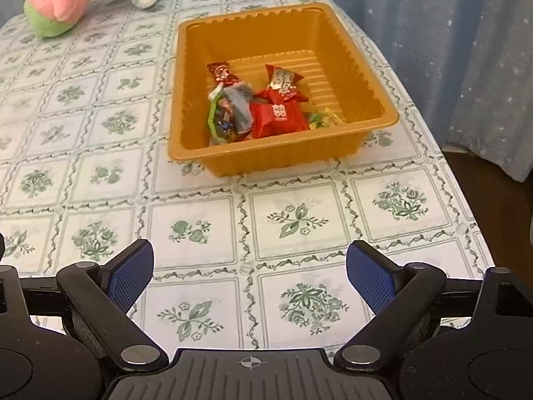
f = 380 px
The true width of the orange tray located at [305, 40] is 21.4 cm.
